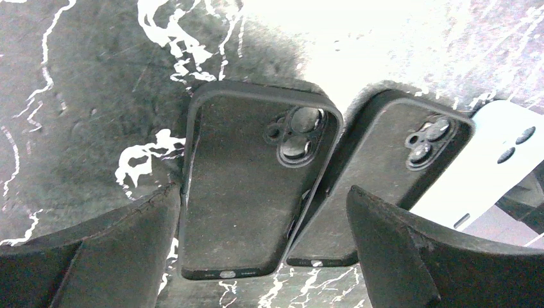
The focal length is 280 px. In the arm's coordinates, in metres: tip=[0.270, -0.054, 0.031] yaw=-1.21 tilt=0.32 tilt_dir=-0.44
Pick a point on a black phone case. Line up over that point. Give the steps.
Black phone case: at (251, 160)
Spot straight below the gripper: (256, 171)
Offset right in the image ≈ -0.003 m
Offset up in the image ≈ 0.009 m
Image right, in the arm's axes = (cos(yaw), sin(yaw)) = (cos(-1.21), sin(-1.21)) = (0.353, -0.936)
Image up, in the arm's axes = (-sin(yaw), cos(yaw)) = (0.936, 0.353)
Move = offset right × image right + offset up × image up = -0.003 × (0.353, -0.936) + 0.009 × (0.936, 0.353) = (0.007, 0.006) m
Goal = tip + move = (0.270, -0.054) + (0.007, 0.006) = (0.277, -0.048) m
Length of the move = √(0.007² + 0.006²) = 0.009 m
Lined up before the move (within 0.02 m)? 0.009 < 0.02, so yes
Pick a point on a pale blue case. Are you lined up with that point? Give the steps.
Pale blue case: at (494, 160)
Spot straight below the gripper: (256, 171)
Offset right in the image ≈ 0.175 m
Offset up in the image ≈ -0.018 m (measured parallel to the ground, though from here the point appears above the landing spot)
Image right, in the arm's axes = (cos(yaw), sin(yaw)) = (cos(-1.21), sin(-1.21)) = (0.353, -0.936)
Image up, in the arm's axes = (-sin(yaw), cos(yaw)) = (0.936, 0.353)
Move = offset right × image right + offset up × image up = 0.175 × (0.353, -0.936) + (-0.018) × (0.936, 0.353) = (0.045, -0.170) m
Goal = tip + move = (0.270, -0.054) + (0.045, -0.170) = (0.315, -0.224) m
Length of the move = √(0.045² + (-0.170)²) = 0.176 m
Lined up (within 0.02 m)? 0.176 ≥ 0.02, so no
